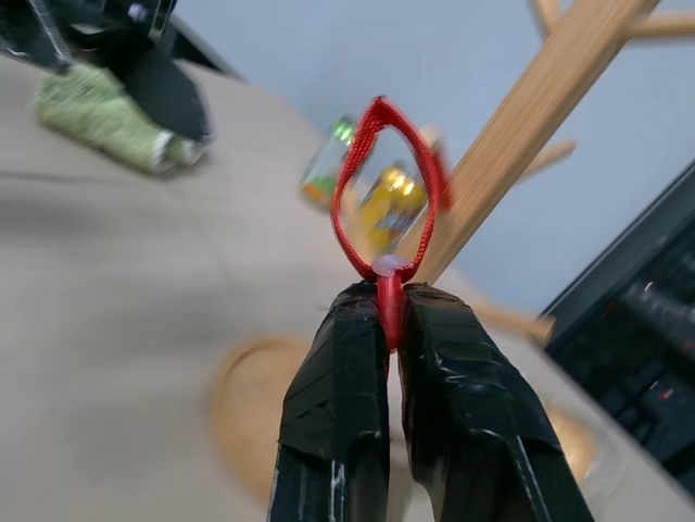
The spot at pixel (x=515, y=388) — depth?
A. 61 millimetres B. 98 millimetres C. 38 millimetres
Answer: A. 61 millimetres
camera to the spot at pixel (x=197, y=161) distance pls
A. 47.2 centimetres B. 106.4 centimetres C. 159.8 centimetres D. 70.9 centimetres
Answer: A. 47.2 centimetres
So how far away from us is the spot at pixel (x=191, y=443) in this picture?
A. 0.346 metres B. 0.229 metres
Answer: B. 0.229 metres
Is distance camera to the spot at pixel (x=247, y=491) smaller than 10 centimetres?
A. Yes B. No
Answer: B. No
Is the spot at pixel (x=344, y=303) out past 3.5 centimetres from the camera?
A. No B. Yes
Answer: B. Yes
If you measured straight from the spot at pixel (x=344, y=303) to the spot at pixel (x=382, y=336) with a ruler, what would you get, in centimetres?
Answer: 1.2 centimetres
